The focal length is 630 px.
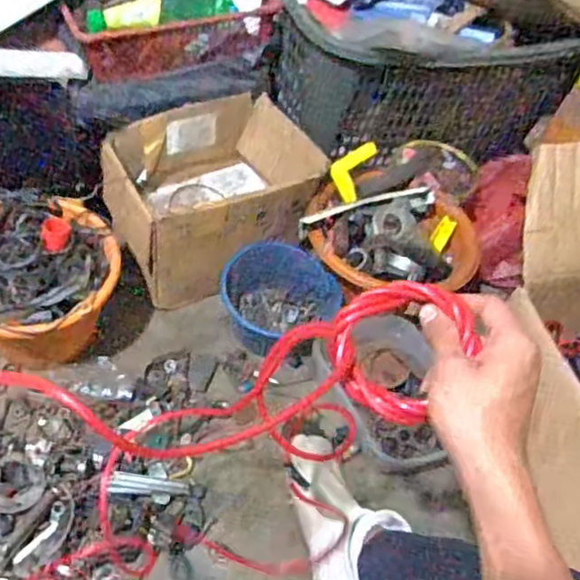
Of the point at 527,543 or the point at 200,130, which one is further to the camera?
the point at 200,130

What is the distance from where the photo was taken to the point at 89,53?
1022 mm

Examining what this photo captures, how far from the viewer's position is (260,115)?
111.1 cm

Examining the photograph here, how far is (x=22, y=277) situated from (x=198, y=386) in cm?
30.6

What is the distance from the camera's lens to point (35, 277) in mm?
840

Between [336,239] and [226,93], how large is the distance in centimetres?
32.6

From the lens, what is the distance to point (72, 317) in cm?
81.8

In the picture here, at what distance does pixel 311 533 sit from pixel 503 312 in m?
0.476

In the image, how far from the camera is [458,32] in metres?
1.183

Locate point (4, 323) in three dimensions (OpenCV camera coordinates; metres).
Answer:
(-0.376, 0.042, 0.790)

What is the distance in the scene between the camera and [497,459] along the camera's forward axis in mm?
398

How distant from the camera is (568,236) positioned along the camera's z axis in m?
0.942

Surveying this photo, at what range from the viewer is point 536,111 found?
1.193 meters

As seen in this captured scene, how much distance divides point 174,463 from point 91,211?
39.5 centimetres

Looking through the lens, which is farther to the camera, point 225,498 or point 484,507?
point 225,498

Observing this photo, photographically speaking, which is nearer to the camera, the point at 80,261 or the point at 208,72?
the point at 80,261

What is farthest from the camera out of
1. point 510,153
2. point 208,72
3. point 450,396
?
point 510,153

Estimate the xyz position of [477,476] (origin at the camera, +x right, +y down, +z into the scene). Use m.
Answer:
(0.114, 0.116, 0.399)

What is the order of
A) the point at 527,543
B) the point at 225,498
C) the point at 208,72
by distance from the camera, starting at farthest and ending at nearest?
the point at 208,72
the point at 225,498
the point at 527,543

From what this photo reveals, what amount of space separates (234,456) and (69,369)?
29.2 cm

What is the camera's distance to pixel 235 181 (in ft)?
3.762

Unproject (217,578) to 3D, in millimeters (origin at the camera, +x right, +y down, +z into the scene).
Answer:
(-92, 371, 769)

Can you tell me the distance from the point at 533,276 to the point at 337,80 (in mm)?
434
